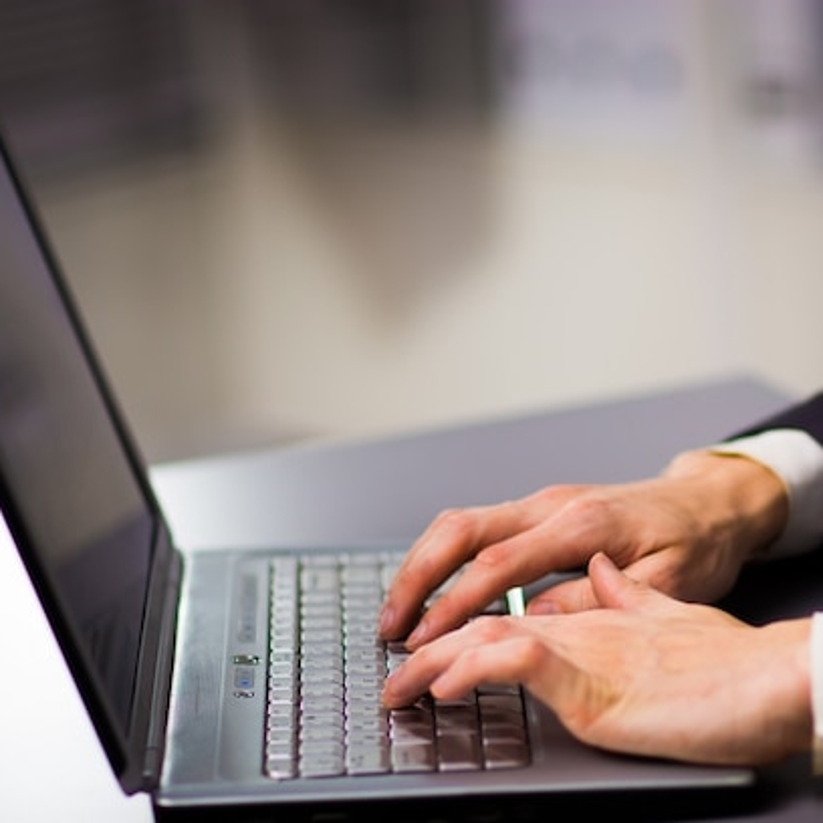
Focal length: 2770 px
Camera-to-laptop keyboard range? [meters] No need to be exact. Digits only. 1.3
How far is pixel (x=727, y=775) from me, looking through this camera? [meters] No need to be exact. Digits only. 1.2
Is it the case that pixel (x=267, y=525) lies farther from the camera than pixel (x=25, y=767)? yes
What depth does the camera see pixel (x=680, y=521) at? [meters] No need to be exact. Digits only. 1.4
